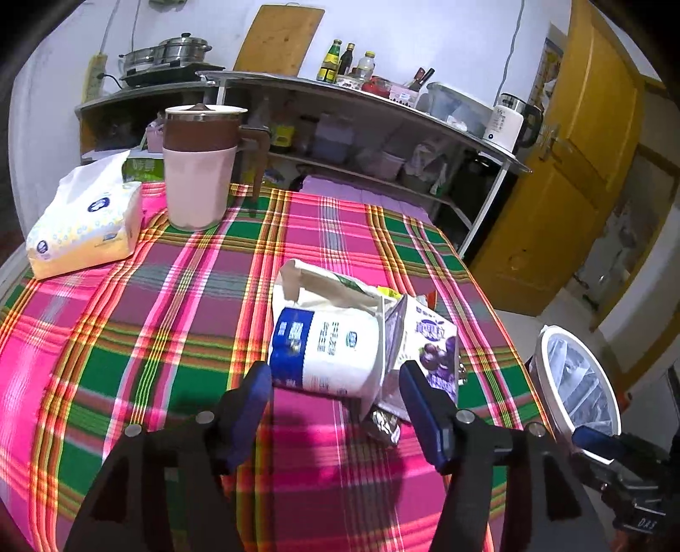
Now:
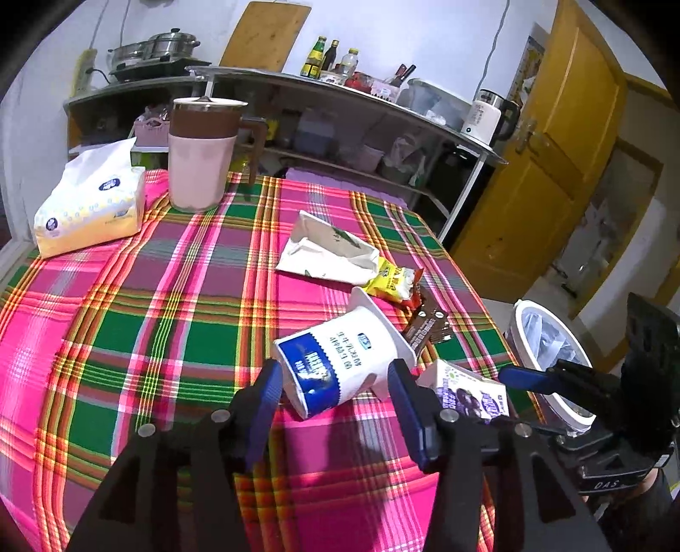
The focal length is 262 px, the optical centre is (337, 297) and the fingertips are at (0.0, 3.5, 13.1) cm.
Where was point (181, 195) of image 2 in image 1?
[177, 213]
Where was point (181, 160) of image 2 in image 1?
[176, 174]
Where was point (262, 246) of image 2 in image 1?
[263, 273]
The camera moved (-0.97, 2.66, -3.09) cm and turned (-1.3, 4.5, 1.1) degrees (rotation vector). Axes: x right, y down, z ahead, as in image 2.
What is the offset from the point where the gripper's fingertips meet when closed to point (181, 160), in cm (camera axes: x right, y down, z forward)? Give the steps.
In image 1: (176, 174)
Lens distortion: significant, but it mostly cancels in the depth
Corrected for the turn = (176, 174) rotated by (1.3, -4.5, -1.1) degrees = (141, 163)
Disparity in x = 141 - 181 = -40 px
Pixels from centre = 141 - 337 = -196 px
Depth = (focal length * move right - pixels from centre * move ahead) / disparity = (262 * (-0.97) - (-196) * (-3.09)) / (-40) = (-254.14 - 605.64) / (-40) = -859.78 / (-40) = 21.5 cm
Right of the camera ≈ -16.6 cm
Down from the camera ≈ -14.7 cm
From the fingertips = (right, down, depth) - fingertips = (-16.6, -14.7, 21.5) - (0.0, 3.5, 13.1) = (-16.6, -18.2, 8.4) cm
Between the fingers? no
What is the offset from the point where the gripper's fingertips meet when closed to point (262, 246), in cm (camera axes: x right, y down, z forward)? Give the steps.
In image 1: (263, 273)
Lens distortion: too large to triangulate
Depth ≈ 26.0 cm
Right of the camera ≈ -7.8 cm
Down from the camera ≈ -5.3 cm
From the fingertips = (right, down, depth) - fingertips = (-7.8, -5.3, 26.0) - (0.0, 3.5, 13.1) = (-7.8, -8.8, 12.9) cm
Between the fingers? no
